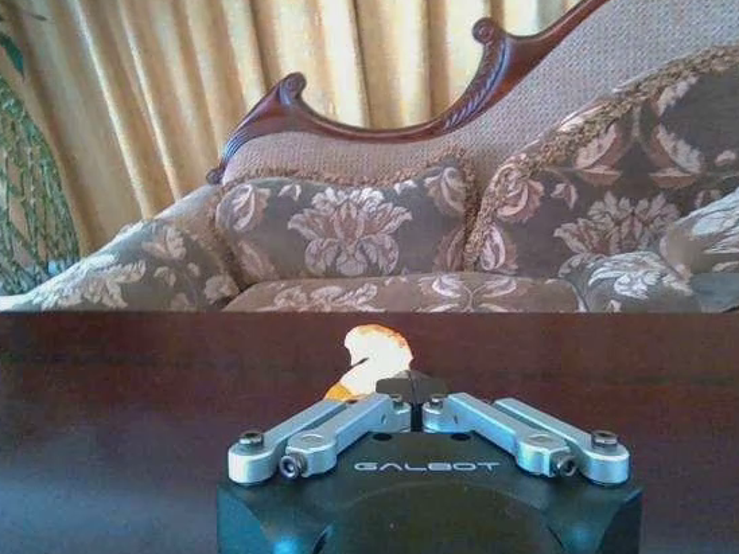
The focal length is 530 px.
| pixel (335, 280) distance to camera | 135 cm |
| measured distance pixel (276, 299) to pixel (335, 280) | 16 cm |
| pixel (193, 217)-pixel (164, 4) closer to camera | Pixel (193, 217) |
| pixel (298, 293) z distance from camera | 131 cm |
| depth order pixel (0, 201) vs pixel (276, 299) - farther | Pixel (0, 201) |
